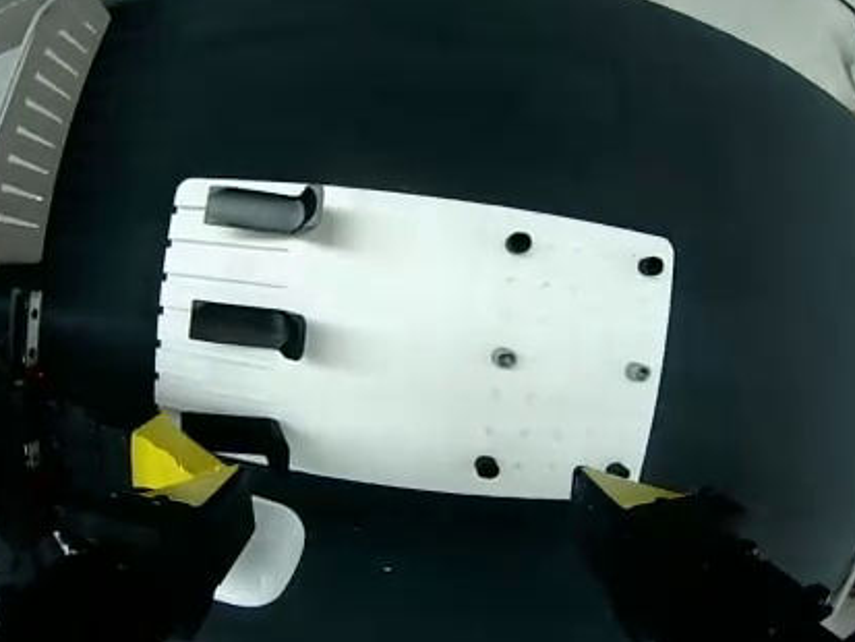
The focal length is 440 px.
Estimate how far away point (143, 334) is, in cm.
23.9
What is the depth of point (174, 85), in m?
0.238
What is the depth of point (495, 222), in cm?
22.6
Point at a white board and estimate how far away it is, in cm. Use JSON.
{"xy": [410, 290], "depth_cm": 22.8}
